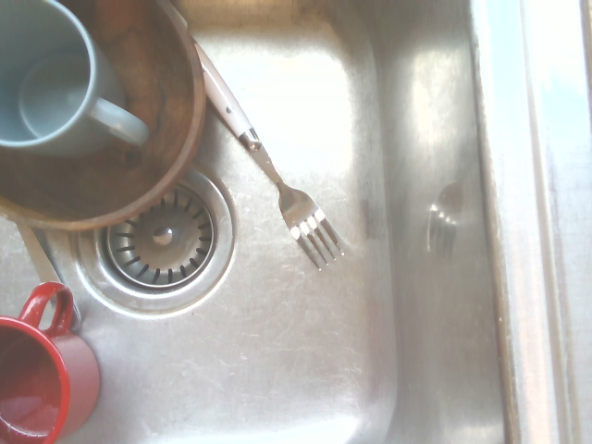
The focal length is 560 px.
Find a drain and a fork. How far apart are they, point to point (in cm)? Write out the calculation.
Drain: pixel (159, 249), depth ≈ 41.6 cm
Fork: pixel (307, 222), depth ≈ 40.6 cm
Difference in the image plane ≈ 11.1 cm
Depth difference = 41.6 - 40.6 = 1.0 cm
Straight-line distance = √(difference in the image plane² + depth difference²) = √(11.1² + 1.0²) = 11.1 cm
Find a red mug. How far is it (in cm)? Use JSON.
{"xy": [48, 365], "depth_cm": 38.2}
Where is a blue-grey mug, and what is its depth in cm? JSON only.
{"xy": [62, 97], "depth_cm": 39.8}
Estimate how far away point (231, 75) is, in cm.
41.5
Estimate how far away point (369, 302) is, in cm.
40.2
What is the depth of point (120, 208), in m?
0.365
